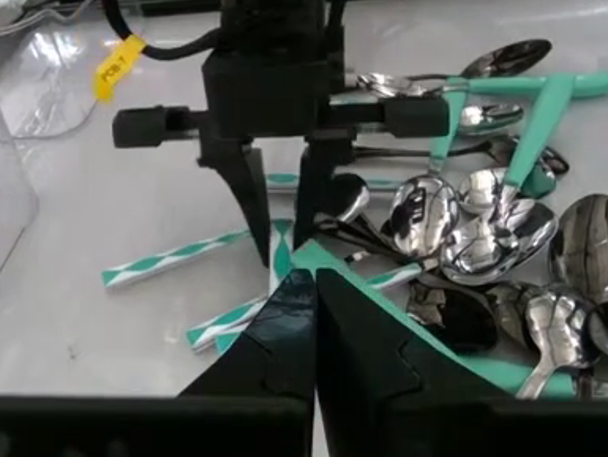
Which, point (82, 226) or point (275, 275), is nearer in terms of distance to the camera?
point (275, 275)

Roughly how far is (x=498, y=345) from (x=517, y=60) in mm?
262

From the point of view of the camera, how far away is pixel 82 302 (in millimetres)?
310

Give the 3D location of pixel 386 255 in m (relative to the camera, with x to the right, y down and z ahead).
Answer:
(0.049, 0.016, 0.316)

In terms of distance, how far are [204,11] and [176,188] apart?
305mm

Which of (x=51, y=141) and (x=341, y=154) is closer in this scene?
(x=341, y=154)

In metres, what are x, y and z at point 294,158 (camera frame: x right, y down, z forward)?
(-0.008, -0.053, 0.388)

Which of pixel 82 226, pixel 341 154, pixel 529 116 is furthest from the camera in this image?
pixel 529 116

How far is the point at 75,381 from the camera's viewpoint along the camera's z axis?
27.4 centimetres

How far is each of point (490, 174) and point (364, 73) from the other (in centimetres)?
16.6

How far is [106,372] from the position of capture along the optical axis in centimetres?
27.7

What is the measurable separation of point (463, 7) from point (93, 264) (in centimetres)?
45.1

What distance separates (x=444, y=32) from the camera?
1.660ft

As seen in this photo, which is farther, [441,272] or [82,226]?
[82,226]

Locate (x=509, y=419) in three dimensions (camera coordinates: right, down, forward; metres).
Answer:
(0.014, 0.013, 0.037)

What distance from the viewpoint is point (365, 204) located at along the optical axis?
349 millimetres

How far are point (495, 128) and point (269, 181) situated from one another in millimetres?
171

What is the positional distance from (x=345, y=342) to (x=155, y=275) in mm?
266

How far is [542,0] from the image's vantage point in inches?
21.02

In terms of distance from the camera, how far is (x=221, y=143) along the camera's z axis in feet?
0.892

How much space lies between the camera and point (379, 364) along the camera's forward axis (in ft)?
0.221

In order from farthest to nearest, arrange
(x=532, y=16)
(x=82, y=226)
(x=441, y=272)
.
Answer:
(x=532, y=16) > (x=82, y=226) > (x=441, y=272)

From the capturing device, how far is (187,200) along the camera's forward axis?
1.203 ft
